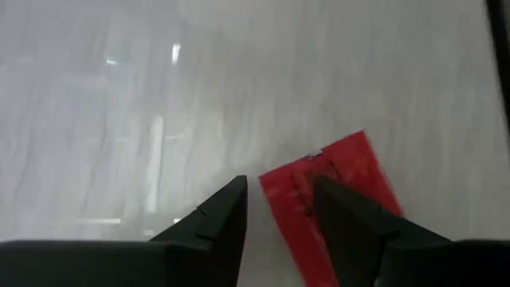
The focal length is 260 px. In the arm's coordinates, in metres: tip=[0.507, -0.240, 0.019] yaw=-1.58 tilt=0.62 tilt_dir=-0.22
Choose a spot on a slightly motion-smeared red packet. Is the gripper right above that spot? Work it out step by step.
Slightly motion-smeared red packet: at (346, 160)
Where the gripper would land: (278, 191)
Error right in the picture ≈ 0.031 m
Error up in the picture ≈ 0.013 m
Picture right, in the arm's axes = (cos(yaw), sin(yaw)) = (cos(-1.58), sin(-1.58)) = (-0.009, -1.000)
Picture up, in the arm's axes = (-sin(yaw), cos(yaw)) = (1.000, -0.009)
Move = error right · picture right + error up · picture up = 0.031 · (-0.009, -1.000) + 0.013 · (1.000, -0.009) = (0.013, -0.031) m
New position = tip + move = (0.507, -0.240) + (0.013, -0.031) = (0.520, -0.271) m
Length of the move = √(0.013² + (-0.031)²) = 0.034 m
Lined up (within 0.02 m)? 0.034 ≥ 0.02, so no
